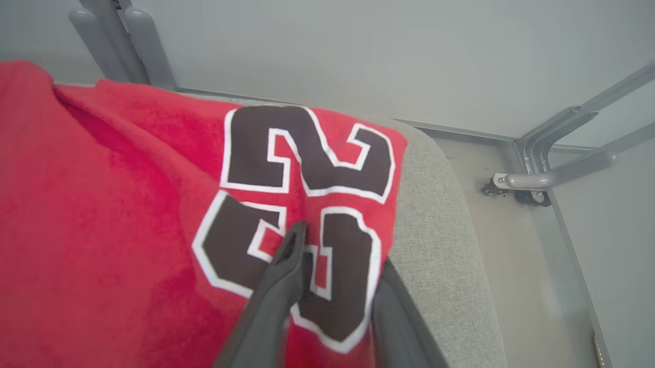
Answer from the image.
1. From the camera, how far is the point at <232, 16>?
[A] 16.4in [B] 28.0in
[A]
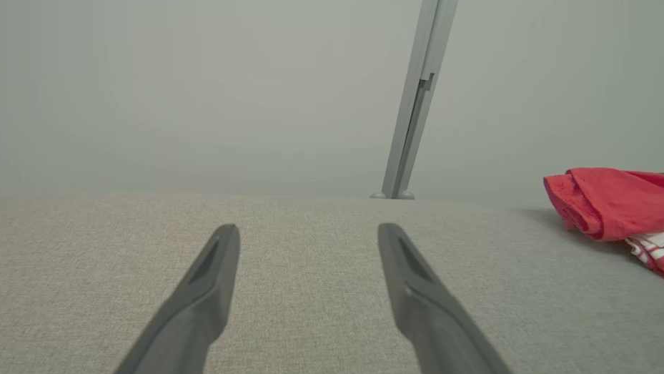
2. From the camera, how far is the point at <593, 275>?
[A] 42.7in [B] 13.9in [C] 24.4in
[B]
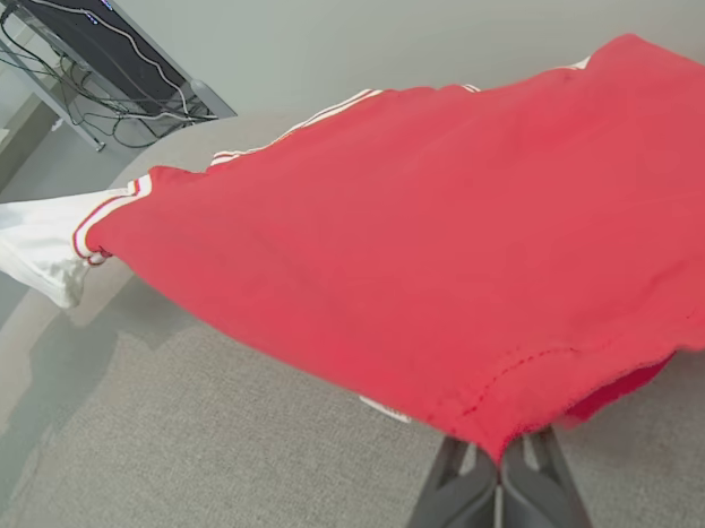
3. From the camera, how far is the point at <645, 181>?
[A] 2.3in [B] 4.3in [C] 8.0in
[C]
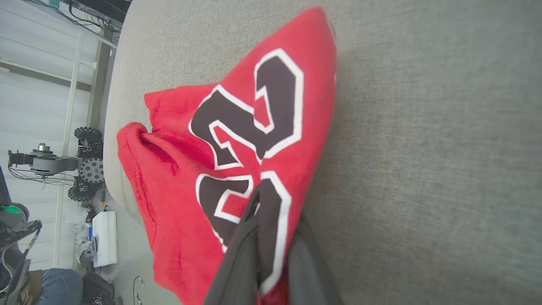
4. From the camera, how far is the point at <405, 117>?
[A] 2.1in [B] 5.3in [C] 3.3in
[C]
